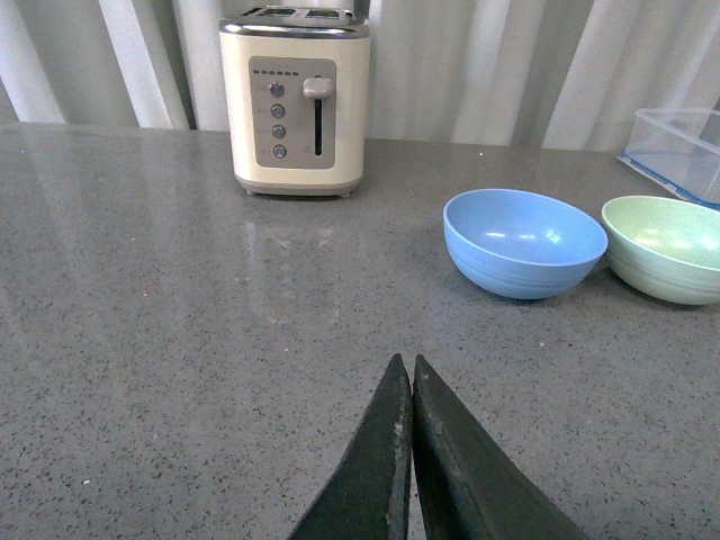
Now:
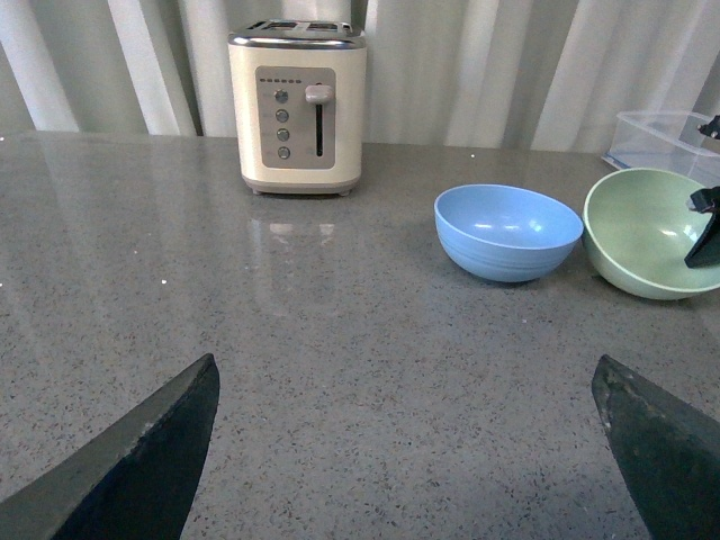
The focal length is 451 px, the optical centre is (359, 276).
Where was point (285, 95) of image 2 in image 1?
[281, 88]
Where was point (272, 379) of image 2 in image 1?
[261, 414]
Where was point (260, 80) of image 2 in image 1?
[254, 72]
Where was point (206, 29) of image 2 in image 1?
[199, 16]
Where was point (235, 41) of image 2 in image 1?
[227, 28]
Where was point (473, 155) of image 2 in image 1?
[481, 154]
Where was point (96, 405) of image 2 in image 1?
[58, 446]
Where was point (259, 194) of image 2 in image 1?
[253, 194]
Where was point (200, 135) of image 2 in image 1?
[194, 129]
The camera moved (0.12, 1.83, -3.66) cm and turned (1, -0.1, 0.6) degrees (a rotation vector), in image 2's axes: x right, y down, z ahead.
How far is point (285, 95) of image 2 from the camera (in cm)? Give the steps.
Same point in image 1: (281, 88)
Lens distortion: small
Corrected for the turn = (281, 88) rotated by (-1, 0.1, -0.6) degrees = (280, 98)
Shift in x = 280 - 285 = -5 px, too small to triangulate
Estimated depth ≈ 48.2 cm
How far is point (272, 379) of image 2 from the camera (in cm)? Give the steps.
Same point in image 1: (261, 414)
Lens distortion: small
Corrected for the turn = (261, 414) rotated by (-1, 0.1, -0.6) degrees = (263, 424)
Shift in y = 424 - 379 = 45 px
Pixels from centre = 424 - 276 = 148 px
Depth = (focal length * move down - pixels from centre * move ahead) / shift = (451 * 1.83 - 148 * (-3.66)) / 45 = (825.33 - (-541.68)) / 45 = 1367.01 / 45 = 30.4 cm
